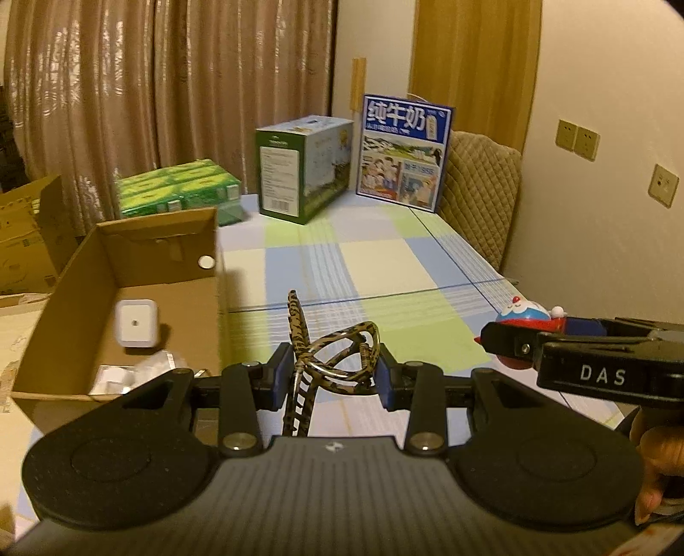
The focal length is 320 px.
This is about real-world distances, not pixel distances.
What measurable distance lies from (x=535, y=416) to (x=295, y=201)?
659 mm

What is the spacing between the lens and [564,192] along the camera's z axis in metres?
0.822

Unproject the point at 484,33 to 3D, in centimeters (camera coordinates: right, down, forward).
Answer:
(45.2, -71.9, 68.4)

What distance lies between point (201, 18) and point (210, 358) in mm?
1557

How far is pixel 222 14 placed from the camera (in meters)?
1.097

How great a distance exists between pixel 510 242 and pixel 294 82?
1247mm

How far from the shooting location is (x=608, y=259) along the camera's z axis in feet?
2.253

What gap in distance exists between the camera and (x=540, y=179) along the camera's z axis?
0.914 m

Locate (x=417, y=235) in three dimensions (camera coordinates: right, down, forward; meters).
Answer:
(0.187, -0.082, 0.697)

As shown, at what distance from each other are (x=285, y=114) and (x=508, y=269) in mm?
1247

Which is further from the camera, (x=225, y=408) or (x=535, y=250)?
(x=535, y=250)

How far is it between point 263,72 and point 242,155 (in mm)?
443

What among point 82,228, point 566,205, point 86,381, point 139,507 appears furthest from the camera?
point 82,228

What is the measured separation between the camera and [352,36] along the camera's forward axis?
41.95 inches

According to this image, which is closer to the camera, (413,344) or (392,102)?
(413,344)

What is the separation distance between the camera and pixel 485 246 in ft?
3.382

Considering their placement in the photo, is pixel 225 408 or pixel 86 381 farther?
pixel 86 381

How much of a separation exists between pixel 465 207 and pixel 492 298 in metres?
0.502

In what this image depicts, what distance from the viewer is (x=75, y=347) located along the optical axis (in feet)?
0.969

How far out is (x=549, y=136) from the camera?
828mm

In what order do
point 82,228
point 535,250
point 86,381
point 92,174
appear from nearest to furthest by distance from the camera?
point 86,381 < point 535,250 < point 92,174 < point 82,228

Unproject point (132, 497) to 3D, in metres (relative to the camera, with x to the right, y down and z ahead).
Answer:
(-0.036, 0.040, 0.037)

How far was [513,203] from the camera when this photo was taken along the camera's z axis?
0.974 m
